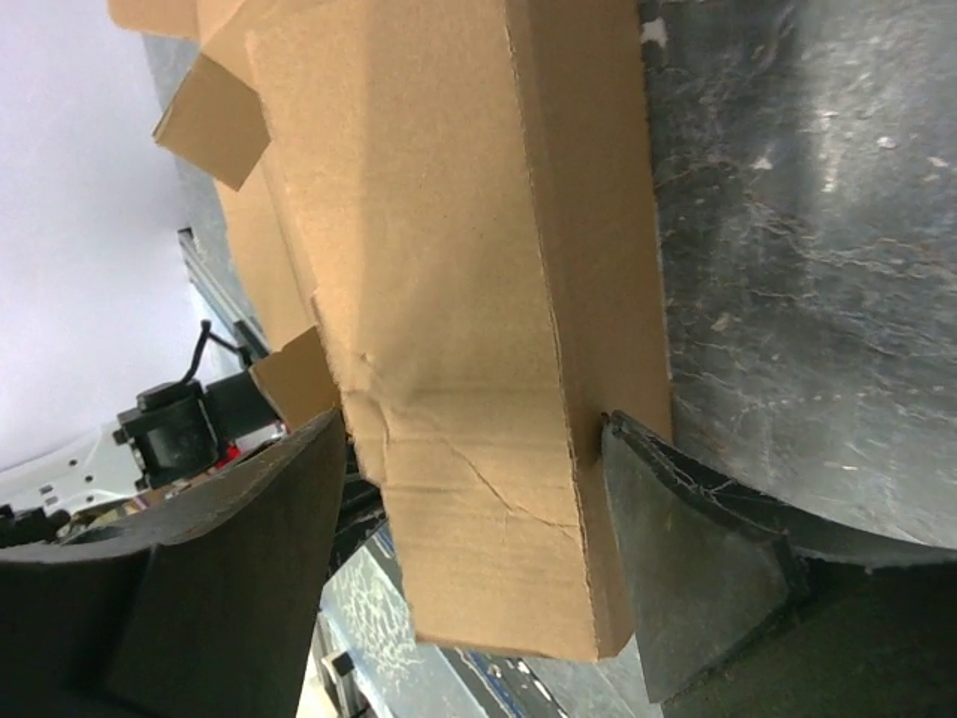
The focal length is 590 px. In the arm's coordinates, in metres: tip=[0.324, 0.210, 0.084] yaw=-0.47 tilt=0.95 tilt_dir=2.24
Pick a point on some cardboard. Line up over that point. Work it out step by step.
Cardboard: pixel (464, 163)
Going straight down, the gripper lands at: (471, 426)
Error right in the picture ≈ -0.002 m
Error up in the picture ≈ 0.064 m
Picture right, in the arm's axes = (cos(yaw), sin(yaw)) = (cos(-0.47), sin(-0.47)) = (0.892, -0.453)
Picture up, in the arm's axes = (-sin(yaw), cos(yaw)) = (0.453, 0.892)
Move = error right × picture right + error up × picture up = -0.002 × (0.892, -0.453) + 0.064 × (0.453, 0.892) = (0.027, 0.058) m
New position = tip + move = (0.324, 0.210) + (0.027, 0.058) = (0.351, 0.268) m
Distance to move = √(0.027² + 0.058²) = 0.064 m
Lined up already (within 0.02 m)? 0.064 ≥ 0.02, so no
